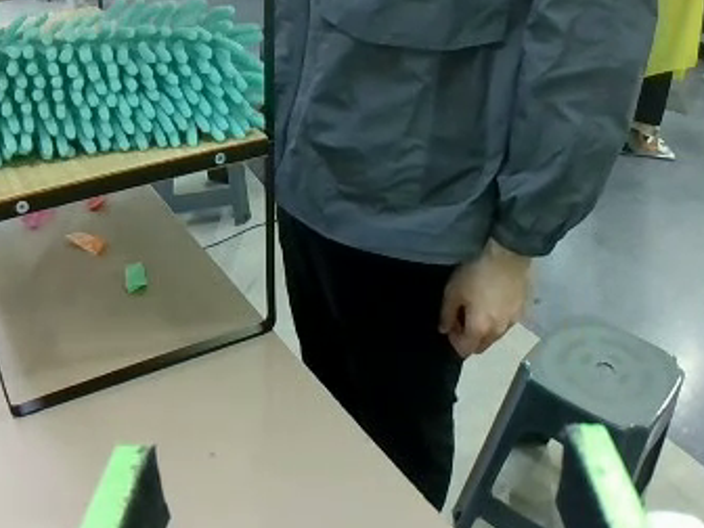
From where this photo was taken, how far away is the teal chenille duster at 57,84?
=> It's about 435 millimeters away.
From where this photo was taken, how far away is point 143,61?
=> It's about 456 millimeters away.
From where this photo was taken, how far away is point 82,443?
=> It's about 467 millimeters away.
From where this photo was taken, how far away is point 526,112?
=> It's about 591 millimeters away.
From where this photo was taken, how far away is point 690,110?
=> It's about 3557 millimeters away.
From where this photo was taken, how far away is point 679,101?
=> It's about 3667 millimeters away.
